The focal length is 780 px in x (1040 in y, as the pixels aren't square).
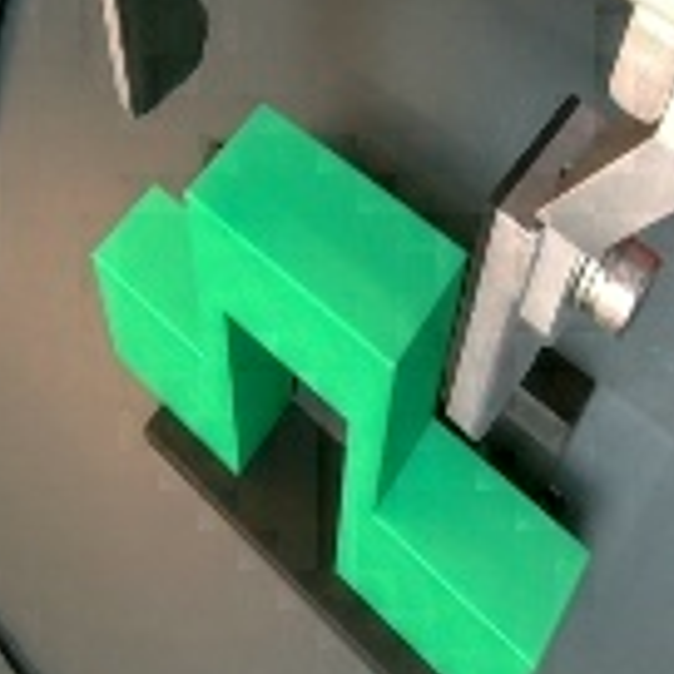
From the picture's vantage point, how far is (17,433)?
35.1 cm

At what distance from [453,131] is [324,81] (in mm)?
47

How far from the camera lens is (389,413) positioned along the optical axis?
7.01 inches

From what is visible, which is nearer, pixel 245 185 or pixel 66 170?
pixel 245 185

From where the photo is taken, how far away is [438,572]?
20.4 cm

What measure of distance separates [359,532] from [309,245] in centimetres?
7.3

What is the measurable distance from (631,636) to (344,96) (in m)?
0.158

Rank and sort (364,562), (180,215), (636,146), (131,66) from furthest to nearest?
(180,215) > (364,562) > (131,66) > (636,146)

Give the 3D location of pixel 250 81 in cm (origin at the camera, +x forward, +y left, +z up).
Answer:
(28.0, 3.2, 6.9)

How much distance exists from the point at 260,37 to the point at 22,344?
158 mm

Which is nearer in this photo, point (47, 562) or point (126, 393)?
point (126, 393)

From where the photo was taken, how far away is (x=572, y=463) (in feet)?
0.803

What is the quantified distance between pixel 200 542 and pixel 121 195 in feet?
0.364

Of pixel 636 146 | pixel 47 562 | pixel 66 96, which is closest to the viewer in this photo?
pixel 636 146

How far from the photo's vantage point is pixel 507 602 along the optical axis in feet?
0.661

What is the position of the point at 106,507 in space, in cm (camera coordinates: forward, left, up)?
(33.1, 10.1, -5.6)

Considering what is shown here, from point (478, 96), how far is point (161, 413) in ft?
0.437

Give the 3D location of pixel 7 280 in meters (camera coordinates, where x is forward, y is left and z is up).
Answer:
(0.344, 0.152, 0.020)

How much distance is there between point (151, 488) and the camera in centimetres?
31.9

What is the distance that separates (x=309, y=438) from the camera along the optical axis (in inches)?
10.67

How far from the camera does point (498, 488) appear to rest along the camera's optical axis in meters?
0.216

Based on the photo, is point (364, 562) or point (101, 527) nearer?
point (364, 562)

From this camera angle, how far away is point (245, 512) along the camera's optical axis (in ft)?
0.840
